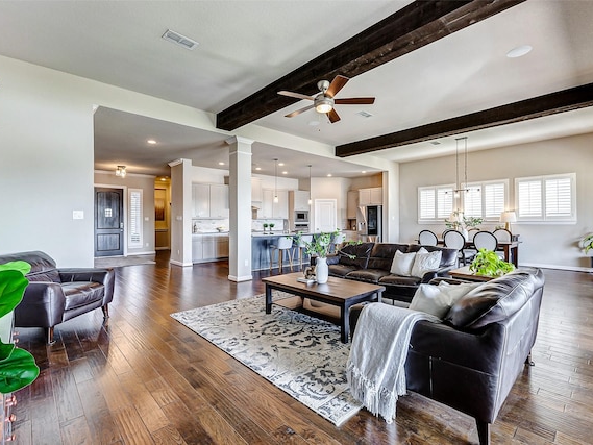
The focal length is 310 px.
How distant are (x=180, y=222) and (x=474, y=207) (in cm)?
804

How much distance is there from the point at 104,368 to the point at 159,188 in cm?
1020

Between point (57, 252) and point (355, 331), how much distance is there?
13.3 ft

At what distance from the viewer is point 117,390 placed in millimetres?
2274

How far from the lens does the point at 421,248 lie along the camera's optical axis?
4629 mm

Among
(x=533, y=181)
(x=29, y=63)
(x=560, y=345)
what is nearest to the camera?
(x=560, y=345)

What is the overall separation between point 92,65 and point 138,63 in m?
0.59

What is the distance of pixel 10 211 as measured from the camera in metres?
3.73

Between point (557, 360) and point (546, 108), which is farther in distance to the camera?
point (546, 108)

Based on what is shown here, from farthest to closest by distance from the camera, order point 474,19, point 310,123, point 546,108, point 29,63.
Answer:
point 310,123, point 546,108, point 29,63, point 474,19

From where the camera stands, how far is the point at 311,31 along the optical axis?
3.09 metres

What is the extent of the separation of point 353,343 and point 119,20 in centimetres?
353

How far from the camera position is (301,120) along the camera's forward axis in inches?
229

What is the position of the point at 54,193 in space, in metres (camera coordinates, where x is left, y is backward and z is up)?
(3.07, -4.02, 0.37)

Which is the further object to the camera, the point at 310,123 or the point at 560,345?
the point at 310,123

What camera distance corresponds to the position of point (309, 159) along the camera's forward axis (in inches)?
322

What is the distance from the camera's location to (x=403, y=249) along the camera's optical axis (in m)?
4.83

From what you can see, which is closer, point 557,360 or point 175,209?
point 557,360

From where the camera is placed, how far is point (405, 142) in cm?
666

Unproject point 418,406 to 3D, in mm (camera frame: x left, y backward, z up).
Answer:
(-807, -2027, -1217)

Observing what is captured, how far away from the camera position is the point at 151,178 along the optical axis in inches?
423

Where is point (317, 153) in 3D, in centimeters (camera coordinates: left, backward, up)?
(-52, -763, 169)

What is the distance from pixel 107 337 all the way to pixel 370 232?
8333mm
